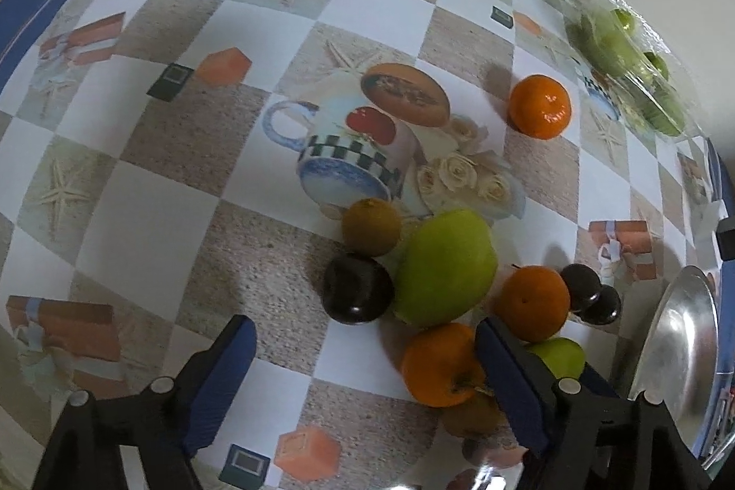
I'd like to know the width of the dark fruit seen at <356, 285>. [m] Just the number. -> 0.03
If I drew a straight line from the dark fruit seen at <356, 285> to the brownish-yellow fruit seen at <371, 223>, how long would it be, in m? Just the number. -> 0.03
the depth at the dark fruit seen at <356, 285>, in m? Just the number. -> 0.12
